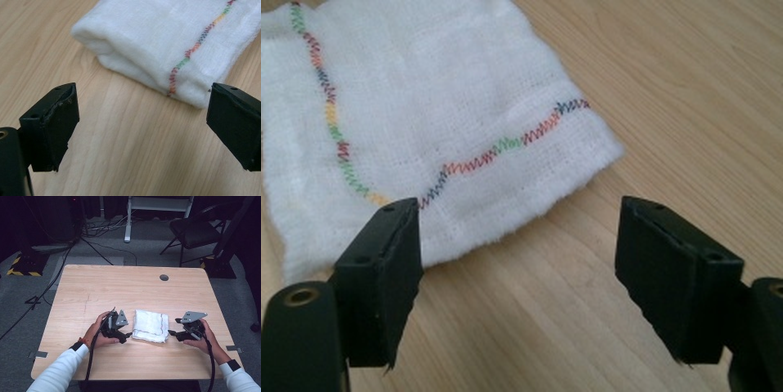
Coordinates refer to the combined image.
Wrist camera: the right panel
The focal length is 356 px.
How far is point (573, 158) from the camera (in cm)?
14.1
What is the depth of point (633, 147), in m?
0.182
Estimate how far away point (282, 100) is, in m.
0.145
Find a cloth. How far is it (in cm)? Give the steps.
Position in the image: (421, 123)
Opposite edges: (263, 153), (579, 91)
Size in the image = √((579 - 263)² + (153 - 91)²) = 322 px
Physical size ≈ 12.9 cm
Depth = focal length · physical size / size in the image = 356 · 12.9 / 322 = 14.3 cm
